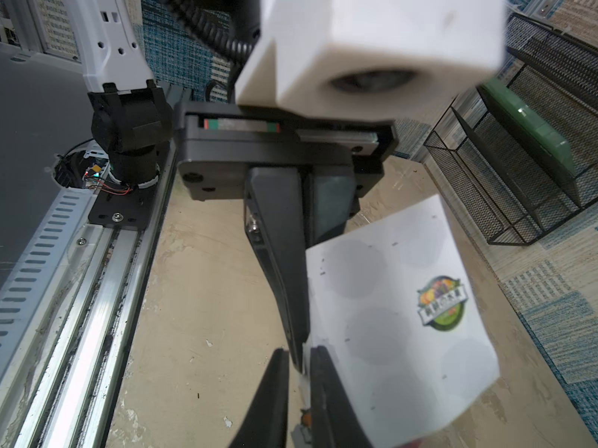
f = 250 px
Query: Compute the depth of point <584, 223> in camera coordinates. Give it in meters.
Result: Estimated at 0.487 m.
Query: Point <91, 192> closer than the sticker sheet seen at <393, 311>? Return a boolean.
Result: False
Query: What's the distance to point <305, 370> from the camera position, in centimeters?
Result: Depth: 10.6 cm.
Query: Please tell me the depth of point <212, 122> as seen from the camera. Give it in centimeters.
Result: Close to 10.5 cm.
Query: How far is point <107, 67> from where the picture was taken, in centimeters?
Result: Around 28.5 cm.
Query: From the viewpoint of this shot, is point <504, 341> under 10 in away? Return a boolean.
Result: False
